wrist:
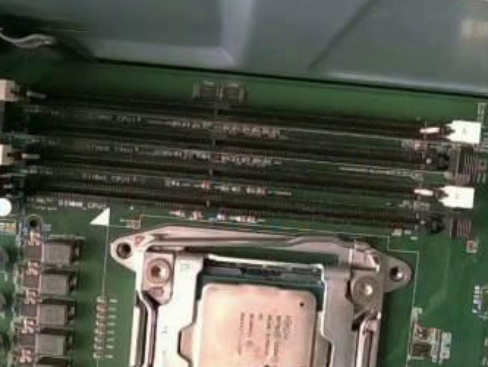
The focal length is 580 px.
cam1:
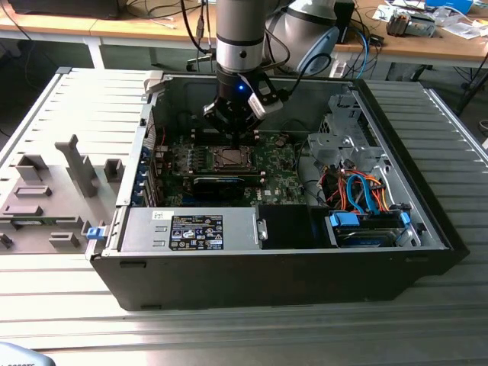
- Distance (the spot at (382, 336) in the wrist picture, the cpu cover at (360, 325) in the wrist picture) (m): 0.013
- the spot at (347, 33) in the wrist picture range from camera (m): 0.129
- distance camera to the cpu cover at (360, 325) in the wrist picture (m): 0.197
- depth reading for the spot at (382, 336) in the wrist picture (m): 0.203
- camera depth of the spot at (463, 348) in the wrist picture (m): 0.204
